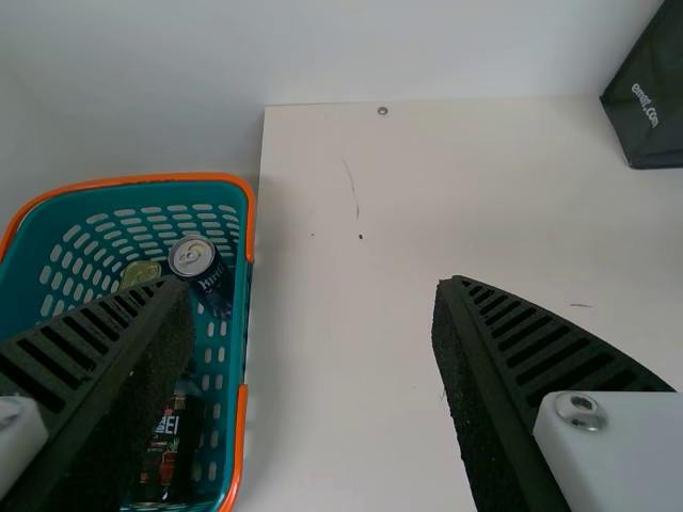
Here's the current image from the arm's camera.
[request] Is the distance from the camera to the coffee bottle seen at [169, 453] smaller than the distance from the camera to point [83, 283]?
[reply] yes
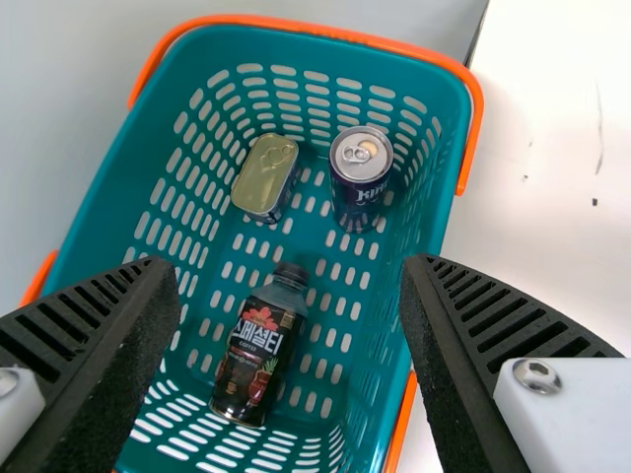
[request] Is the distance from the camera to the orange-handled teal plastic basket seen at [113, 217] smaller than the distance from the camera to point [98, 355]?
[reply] no
